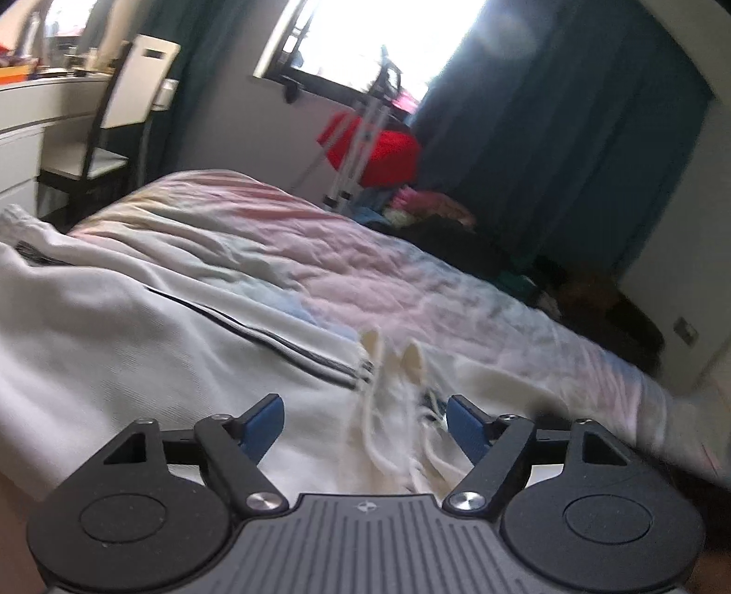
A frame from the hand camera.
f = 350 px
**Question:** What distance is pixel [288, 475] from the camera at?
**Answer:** around 19.9 cm

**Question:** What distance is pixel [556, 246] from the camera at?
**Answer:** around 171.6 cm

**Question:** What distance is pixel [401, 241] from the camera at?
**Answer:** around 72.3 cm

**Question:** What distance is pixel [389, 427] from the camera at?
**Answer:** around 25.9 cm

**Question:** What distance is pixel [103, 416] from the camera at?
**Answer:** around 15.5 cm

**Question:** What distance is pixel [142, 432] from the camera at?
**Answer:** around 7.8 cm

